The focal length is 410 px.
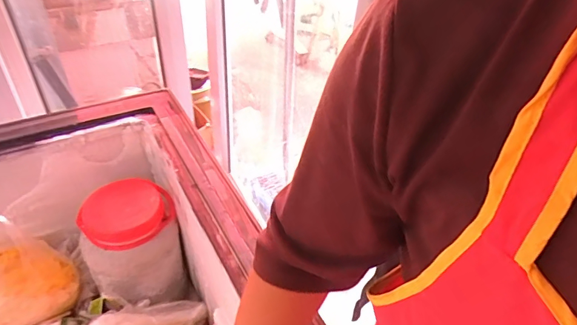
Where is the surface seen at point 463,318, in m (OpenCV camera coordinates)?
(0.094, 0.084, 0.220)

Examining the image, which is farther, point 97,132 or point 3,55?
point 3,55

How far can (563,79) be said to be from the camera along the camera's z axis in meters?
0.15

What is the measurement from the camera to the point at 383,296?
0.28m

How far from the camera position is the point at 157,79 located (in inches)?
79.48

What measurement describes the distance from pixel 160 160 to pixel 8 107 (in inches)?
16.47

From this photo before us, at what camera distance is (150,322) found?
796 mm

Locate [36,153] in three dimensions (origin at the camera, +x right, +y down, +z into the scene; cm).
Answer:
(-44.8, -1.6, 73.0)

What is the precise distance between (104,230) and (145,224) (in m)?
0.07

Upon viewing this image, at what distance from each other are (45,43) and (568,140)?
1202 mm

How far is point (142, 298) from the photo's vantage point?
2.610ft

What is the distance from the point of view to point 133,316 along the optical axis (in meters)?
0.79

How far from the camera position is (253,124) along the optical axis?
159.0 cm

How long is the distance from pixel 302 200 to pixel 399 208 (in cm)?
10.0

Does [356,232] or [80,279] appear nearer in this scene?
[356,232]

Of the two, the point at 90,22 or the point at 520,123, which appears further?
the point at 90,22

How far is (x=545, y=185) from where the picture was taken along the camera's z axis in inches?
6.56

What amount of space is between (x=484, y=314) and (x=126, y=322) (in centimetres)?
74.2

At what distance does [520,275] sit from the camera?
182mm

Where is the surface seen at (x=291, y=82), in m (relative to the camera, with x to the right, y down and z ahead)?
(0.008, -0.205, 1.049)

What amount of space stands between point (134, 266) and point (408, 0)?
687mm

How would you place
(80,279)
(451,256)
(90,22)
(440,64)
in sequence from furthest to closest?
(90,22), (80,279), (451,256), (440,64)

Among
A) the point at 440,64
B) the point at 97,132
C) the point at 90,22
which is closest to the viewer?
the point at 440,64
